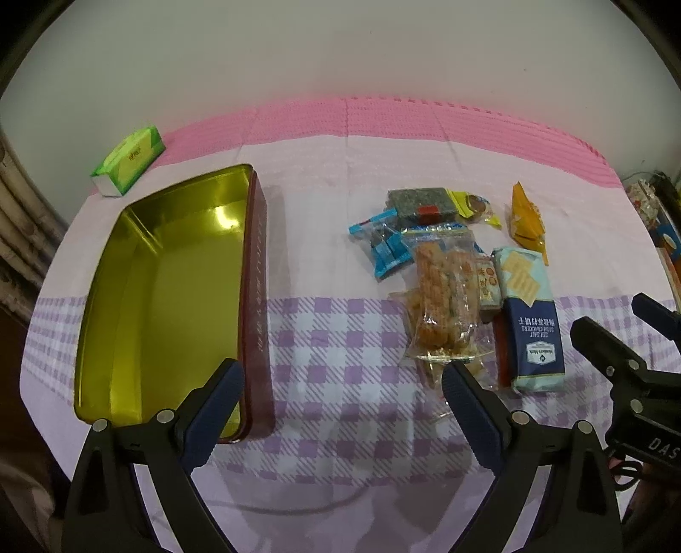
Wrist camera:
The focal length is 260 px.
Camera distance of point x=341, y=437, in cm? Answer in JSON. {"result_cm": 15.2}
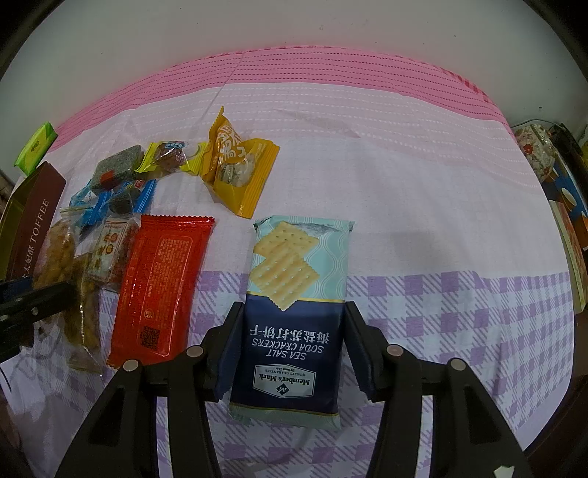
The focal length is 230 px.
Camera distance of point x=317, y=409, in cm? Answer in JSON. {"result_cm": 9.1}
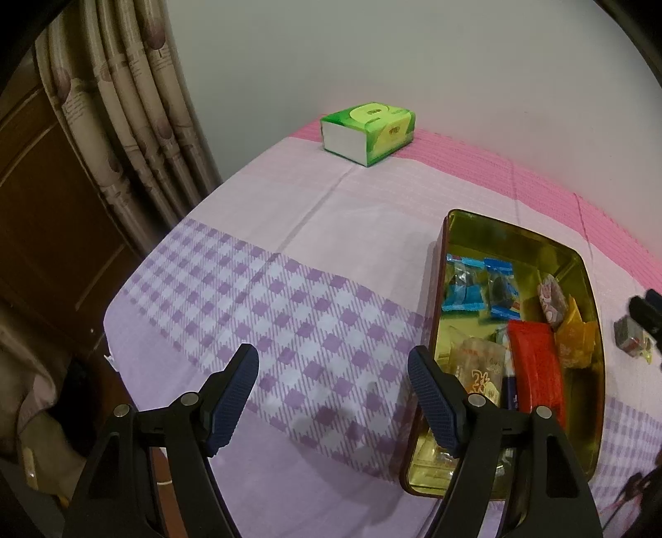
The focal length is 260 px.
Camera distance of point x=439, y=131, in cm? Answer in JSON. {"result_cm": 41.1}
